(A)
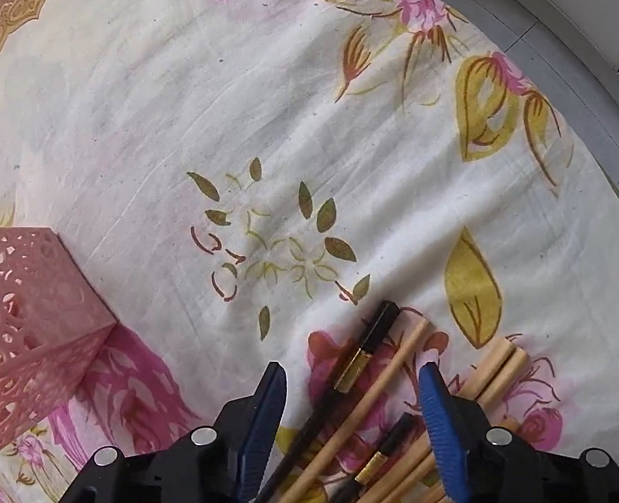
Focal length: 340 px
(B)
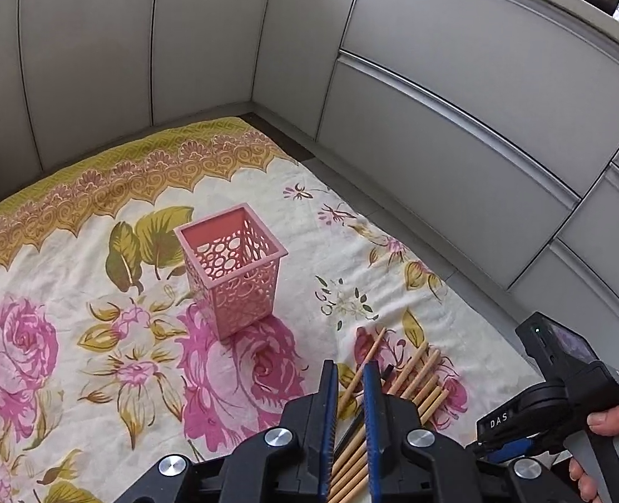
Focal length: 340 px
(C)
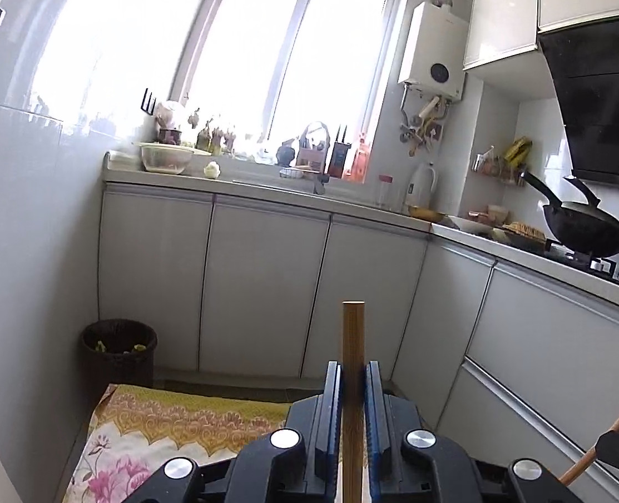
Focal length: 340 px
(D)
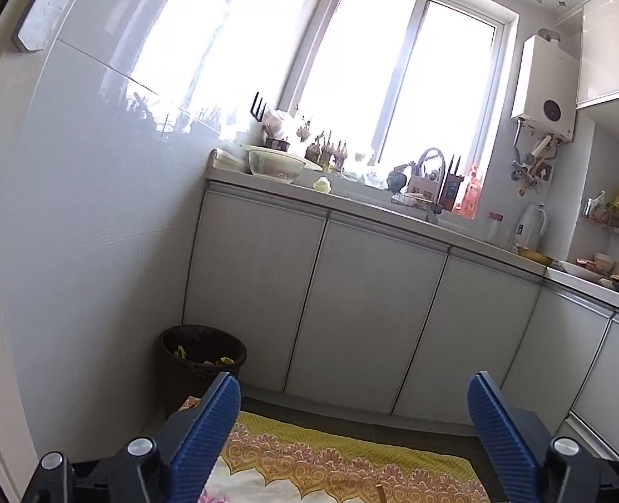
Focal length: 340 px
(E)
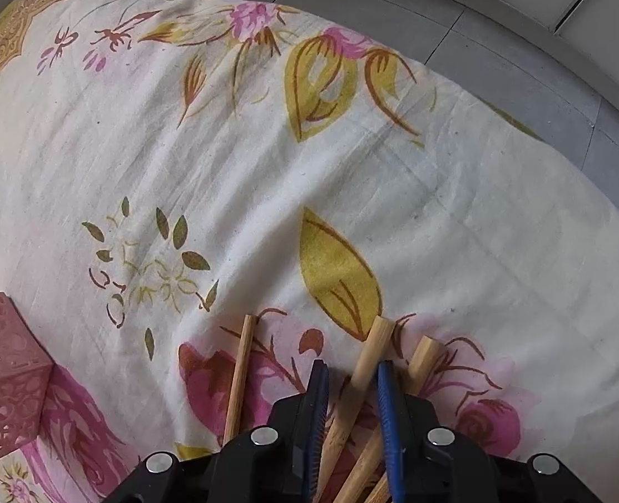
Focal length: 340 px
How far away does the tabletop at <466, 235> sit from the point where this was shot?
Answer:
Approximately 119 mm
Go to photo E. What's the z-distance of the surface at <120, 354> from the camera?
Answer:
Approximately 137 mm
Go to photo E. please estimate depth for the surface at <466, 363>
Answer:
Approximately 117 mm
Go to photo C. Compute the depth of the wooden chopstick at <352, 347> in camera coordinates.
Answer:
Approximately 115 mm
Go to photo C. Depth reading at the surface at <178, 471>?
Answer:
Approximately 57 mm
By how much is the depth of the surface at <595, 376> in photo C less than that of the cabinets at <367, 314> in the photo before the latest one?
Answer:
569 mm
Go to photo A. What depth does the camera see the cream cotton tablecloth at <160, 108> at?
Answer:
Approximately 140 mm
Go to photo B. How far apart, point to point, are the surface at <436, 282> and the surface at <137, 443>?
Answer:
Approximately 402 mm
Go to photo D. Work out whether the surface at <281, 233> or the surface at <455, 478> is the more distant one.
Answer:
The surface at <281, 233>
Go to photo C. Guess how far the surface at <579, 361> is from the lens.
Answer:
Approximately 562 mm
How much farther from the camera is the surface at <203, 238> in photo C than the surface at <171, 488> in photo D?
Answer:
1041 mm
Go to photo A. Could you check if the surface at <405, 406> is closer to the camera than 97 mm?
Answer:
Nope
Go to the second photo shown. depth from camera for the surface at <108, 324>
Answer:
Approximately 321 mm
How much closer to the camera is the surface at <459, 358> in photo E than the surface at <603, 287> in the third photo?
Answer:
406 mm
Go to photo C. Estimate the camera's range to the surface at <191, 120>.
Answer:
Approximately 1542 mm
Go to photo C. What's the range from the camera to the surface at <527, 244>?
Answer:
Approximately 1161 mm
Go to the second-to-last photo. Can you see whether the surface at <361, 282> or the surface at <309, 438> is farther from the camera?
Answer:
The surface at <361, 282>
